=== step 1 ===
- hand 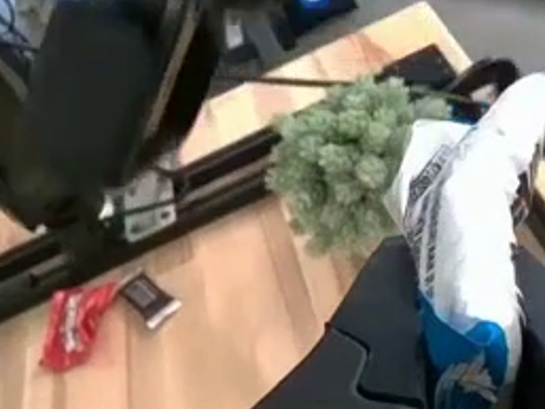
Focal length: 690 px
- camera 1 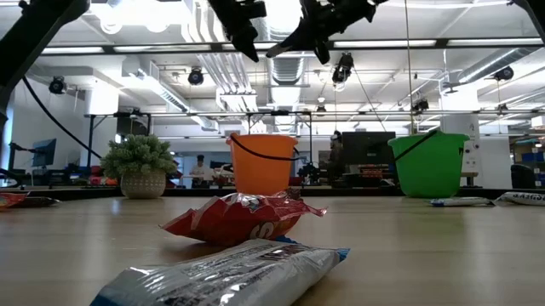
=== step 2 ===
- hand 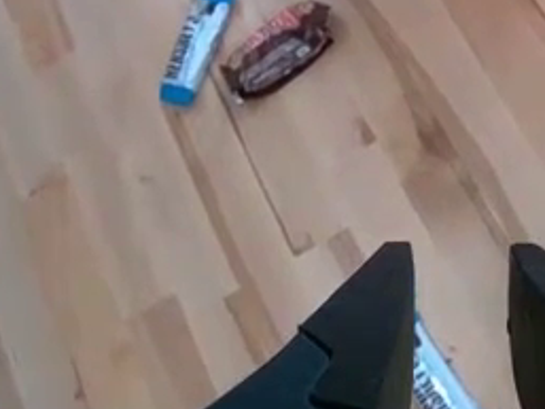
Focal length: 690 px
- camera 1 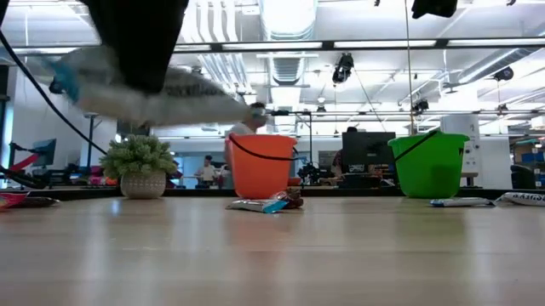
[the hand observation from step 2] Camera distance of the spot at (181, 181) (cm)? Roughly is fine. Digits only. 52
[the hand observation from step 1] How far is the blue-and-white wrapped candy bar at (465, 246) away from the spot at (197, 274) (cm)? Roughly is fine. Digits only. 58
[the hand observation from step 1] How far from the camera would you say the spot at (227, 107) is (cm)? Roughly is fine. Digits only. 80
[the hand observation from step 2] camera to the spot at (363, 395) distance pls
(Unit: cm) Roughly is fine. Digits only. 6
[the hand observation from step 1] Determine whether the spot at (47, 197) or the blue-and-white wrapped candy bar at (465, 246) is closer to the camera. blue-and-white wrapped candy bar at (465, 246)
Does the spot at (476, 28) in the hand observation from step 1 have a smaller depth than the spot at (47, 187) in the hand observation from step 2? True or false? False
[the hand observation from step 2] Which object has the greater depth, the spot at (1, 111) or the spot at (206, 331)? spot at (1, 111)
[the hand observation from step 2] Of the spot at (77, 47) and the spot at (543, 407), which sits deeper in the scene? spot at (77, 47)
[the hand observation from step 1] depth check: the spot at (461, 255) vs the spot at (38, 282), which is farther spot at (38, 282)
